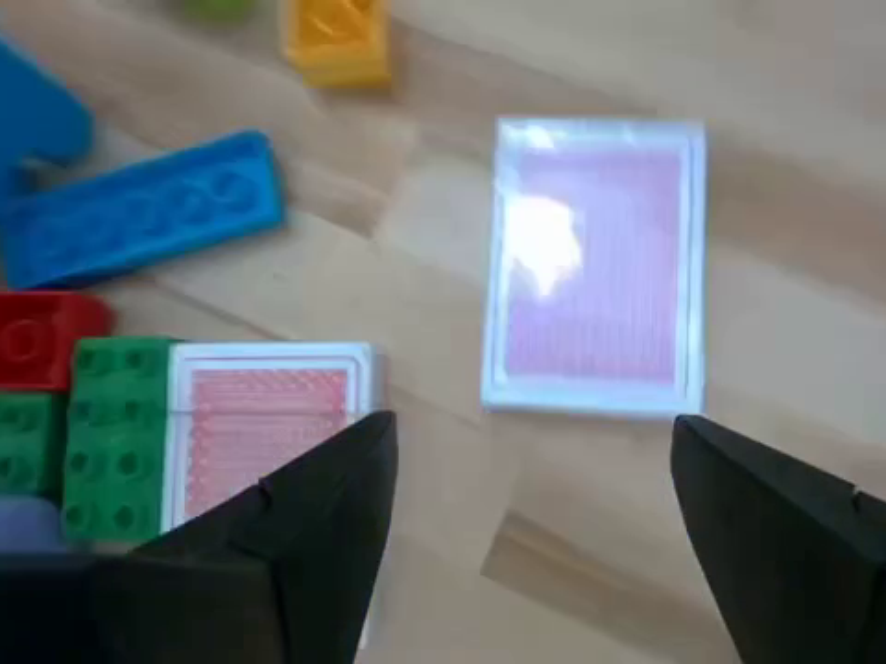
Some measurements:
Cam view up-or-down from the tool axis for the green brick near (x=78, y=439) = Down
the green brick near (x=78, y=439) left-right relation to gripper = Left
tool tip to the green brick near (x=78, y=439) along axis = 67 mm
